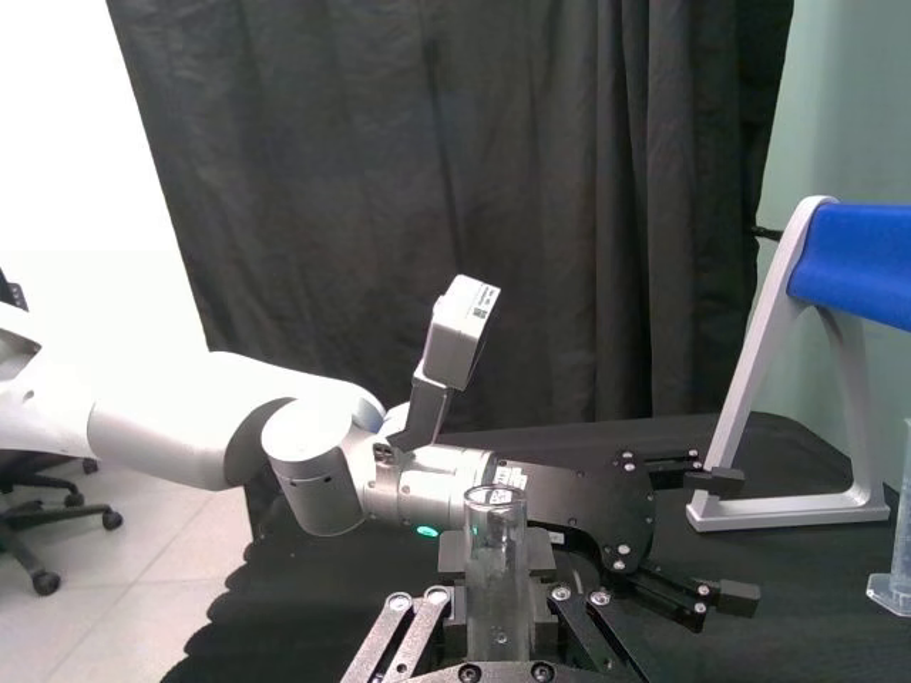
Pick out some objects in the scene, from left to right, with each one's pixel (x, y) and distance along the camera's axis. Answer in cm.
1. black office chair: [17, 468], 213.7 cm
2. black curtain: [326, 168], 118.3 cm
3. white stand: [776, 312], 42.9 cm
4. blue cloth: [856, 259], 36.2 cm

